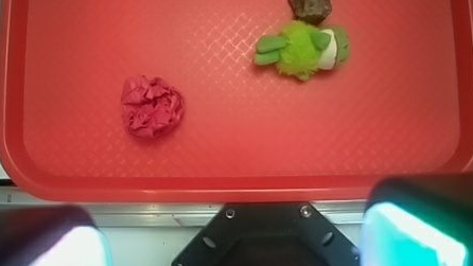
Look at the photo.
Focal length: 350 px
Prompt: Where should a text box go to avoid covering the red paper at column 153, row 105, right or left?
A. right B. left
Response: A. right

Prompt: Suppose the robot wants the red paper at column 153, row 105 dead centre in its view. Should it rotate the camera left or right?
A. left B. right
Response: A. left

